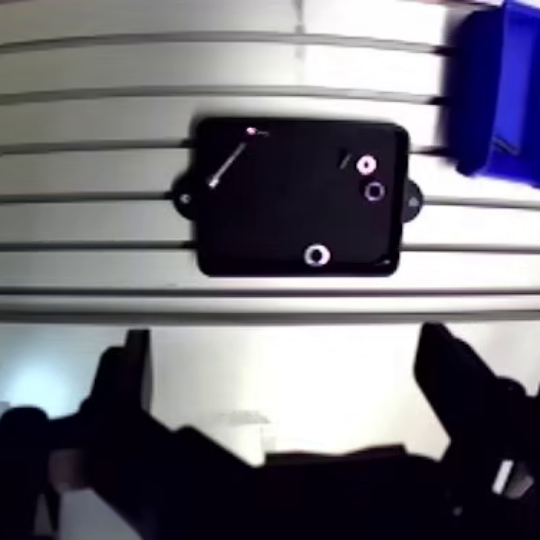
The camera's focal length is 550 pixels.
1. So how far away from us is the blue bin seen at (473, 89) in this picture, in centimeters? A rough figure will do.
About 44 centimeters.
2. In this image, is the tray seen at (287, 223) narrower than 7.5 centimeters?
No.
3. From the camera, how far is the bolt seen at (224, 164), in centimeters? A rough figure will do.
About 50 centimeters.
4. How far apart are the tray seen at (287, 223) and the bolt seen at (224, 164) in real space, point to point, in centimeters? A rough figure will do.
About 8 centimeters.
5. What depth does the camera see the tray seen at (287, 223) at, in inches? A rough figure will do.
About 21 inches.
